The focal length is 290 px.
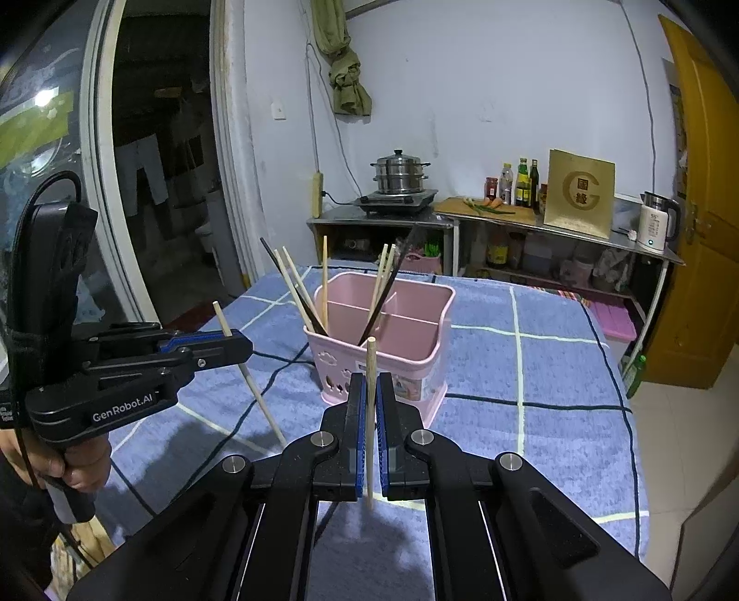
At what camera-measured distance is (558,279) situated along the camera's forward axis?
48.40 inches

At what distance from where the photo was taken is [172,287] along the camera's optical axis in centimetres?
263.4

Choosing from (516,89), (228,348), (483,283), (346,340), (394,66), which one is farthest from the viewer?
(394,66)

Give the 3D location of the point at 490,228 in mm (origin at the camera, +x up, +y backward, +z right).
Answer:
(421, -1327, 630)

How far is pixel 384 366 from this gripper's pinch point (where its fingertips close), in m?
0.138

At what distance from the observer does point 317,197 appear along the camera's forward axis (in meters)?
1.364

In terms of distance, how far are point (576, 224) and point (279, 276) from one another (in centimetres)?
109.0

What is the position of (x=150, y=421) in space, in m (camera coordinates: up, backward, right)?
(-0.170, -0.315, -0.332)

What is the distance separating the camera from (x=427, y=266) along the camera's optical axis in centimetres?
127.1

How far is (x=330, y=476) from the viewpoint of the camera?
67 millimetres

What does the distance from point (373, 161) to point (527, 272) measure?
3.621ft

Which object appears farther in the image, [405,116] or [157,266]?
[157,266]

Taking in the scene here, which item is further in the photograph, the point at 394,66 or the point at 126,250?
the point at 394,66

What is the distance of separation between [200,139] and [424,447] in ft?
10.568

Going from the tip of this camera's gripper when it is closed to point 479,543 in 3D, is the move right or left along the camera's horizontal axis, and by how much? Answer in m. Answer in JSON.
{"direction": "right", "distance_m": 0.022}

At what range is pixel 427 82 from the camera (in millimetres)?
1180

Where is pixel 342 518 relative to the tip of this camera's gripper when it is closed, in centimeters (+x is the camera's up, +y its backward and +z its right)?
(-16.0, -8.6, -2.5)

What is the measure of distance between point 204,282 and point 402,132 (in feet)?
7.588

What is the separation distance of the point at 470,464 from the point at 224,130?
1.418 metres

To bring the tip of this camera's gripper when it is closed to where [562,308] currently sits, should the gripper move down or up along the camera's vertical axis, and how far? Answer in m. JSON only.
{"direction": "up", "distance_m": 0.040}

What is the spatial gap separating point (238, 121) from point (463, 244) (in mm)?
1193

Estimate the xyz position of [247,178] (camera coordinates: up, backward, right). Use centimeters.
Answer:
(58.5, -108.1, -53.4)

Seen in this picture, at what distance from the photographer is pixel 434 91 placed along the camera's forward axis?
119.3cm

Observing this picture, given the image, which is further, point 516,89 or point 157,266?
point 157,266

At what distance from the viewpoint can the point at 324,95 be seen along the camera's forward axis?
124.9 cm

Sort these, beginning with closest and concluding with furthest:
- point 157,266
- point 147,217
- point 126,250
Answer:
point 126,250, point 147,217, point 157,266

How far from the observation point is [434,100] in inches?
48.16
